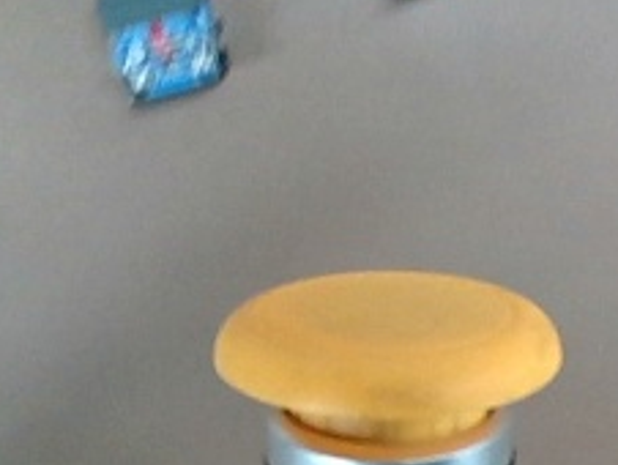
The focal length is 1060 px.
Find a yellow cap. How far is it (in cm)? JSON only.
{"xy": [375, 354], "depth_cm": 11.5}
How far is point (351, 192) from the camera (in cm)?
40.6
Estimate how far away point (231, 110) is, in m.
0.39
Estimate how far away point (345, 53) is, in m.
0.39
